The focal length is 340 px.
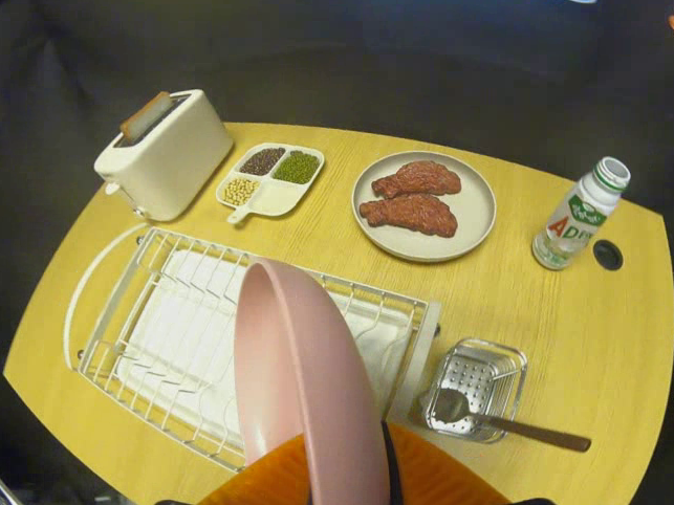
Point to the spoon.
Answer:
(503,419)

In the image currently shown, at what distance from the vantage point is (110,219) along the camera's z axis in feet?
2.00

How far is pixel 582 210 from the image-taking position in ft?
0.97

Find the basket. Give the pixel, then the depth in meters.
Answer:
[487, 380], 0.326 meters

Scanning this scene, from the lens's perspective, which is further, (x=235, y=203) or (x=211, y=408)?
(x=235, y=203)

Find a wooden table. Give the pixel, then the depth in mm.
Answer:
(598, 344), 330 mm

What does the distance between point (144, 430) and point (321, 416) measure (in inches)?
16.81

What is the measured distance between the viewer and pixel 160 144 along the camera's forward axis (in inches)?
18.24

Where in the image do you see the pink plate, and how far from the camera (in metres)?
(304,407), 0.083 metres

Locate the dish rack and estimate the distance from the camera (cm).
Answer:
[157, 323], 44.2 cm

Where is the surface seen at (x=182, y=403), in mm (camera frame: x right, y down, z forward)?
(-200, 211, 363)

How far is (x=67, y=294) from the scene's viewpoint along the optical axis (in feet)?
1.69

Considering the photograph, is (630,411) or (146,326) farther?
(146,326)

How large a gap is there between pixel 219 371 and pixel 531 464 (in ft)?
1.30

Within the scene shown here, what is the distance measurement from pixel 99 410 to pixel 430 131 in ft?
2.51

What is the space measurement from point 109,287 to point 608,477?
31.86 inches

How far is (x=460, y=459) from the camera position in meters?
0.28

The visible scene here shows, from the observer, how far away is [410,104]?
1.800 feet

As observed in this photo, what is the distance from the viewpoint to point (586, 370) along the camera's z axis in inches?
12.34

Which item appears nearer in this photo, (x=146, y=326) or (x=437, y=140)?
(x=146, y=326)

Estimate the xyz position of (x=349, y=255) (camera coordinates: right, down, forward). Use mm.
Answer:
(17, 4, 463)

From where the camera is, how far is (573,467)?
0.24 meters
